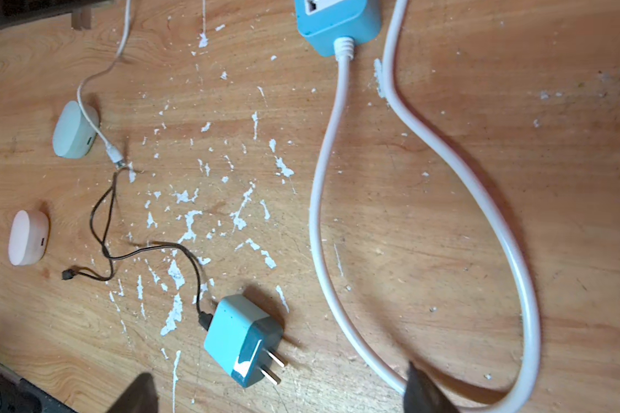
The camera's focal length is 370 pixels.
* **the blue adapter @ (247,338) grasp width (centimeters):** 5.2
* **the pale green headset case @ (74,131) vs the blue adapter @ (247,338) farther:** pale green headset case
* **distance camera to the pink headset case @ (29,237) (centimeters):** 41.9
